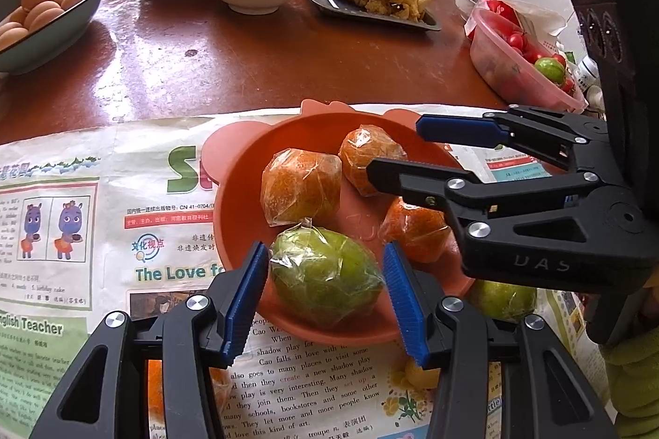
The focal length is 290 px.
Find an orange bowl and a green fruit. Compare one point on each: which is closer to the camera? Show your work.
Orange bowl: at (237, 152), depth ≈ 14.6 cm
Green fruit: at (326, 276), depth ≈ 10.5 cm
Compare the depths: 10.5 < 14.6
Closer to the camera: green fruit
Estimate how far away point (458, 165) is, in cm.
18.0
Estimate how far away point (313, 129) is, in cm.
17.7
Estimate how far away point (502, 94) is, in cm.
31.2
